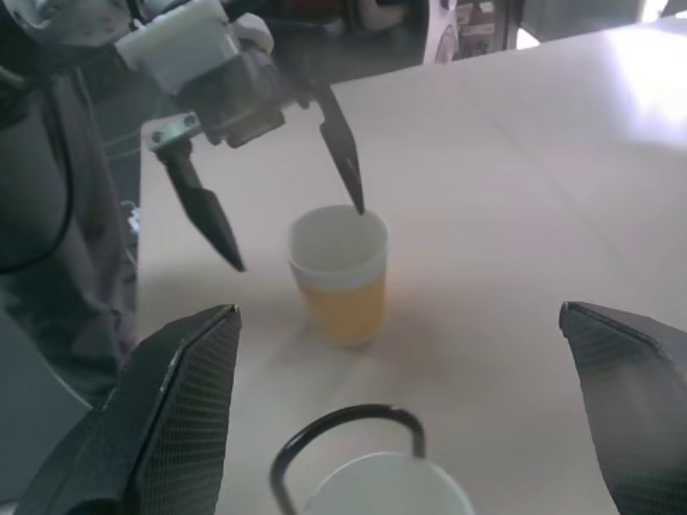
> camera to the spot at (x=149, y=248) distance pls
Its depth is about 0.496 metres.
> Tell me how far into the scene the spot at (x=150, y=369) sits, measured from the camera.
0.073 metres from the camera.
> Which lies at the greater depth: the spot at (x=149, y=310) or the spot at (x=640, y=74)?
The spot at (x=640, y=74) is further away.
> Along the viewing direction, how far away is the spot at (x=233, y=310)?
Somewhere near 0.100 metres.
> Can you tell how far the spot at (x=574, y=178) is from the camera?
It's about 0.525 metres away.
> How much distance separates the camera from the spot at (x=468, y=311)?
That's 0.413 metres.
